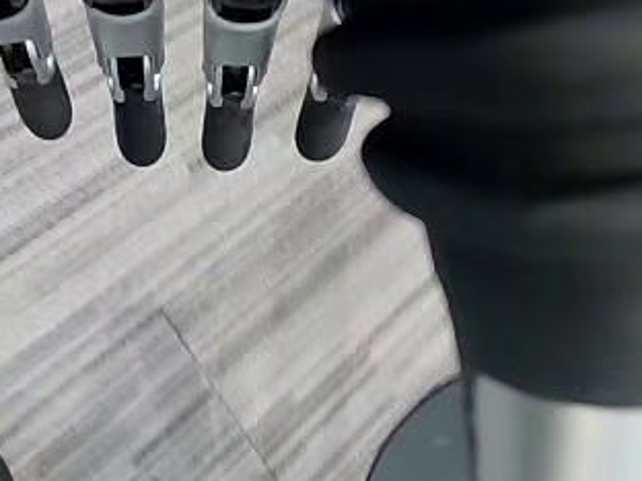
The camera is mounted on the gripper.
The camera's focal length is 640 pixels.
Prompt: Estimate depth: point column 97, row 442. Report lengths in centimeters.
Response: 59.3 cm

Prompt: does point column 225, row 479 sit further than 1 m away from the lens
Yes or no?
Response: No

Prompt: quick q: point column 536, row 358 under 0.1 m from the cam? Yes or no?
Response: Yes

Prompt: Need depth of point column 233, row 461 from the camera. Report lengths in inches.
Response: 27.1 in

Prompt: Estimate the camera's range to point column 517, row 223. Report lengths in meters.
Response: 0.063 m

